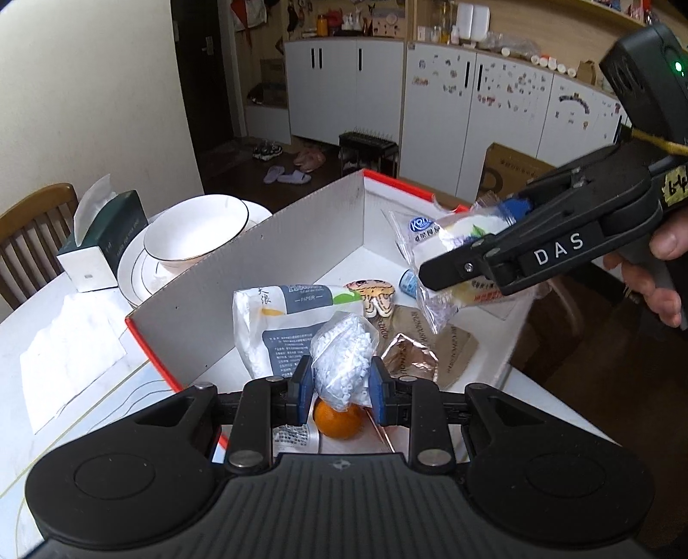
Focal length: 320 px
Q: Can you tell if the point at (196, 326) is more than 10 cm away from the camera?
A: yes
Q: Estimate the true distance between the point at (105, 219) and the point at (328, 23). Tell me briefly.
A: It's about 230.4 cm.
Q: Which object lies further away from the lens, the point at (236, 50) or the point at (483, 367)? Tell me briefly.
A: The point at (236, 50) is further away.
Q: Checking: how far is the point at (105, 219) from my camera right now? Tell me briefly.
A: The camera is 34.6 cm from the point at (105, 219).
